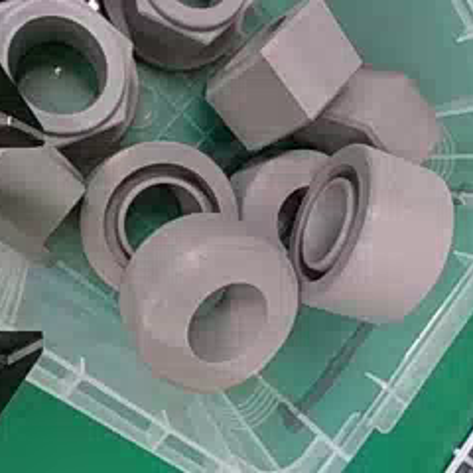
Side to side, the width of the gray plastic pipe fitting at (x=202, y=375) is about 10.1 centimetres.
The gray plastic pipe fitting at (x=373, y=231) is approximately 9.4 centimetres in width.
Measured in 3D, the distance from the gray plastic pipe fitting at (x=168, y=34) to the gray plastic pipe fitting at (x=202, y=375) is 20.3 centimetres.
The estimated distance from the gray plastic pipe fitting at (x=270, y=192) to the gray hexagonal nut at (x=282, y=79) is 7.4 centimetres.
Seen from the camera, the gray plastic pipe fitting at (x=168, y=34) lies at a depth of 25.8 centimetres.
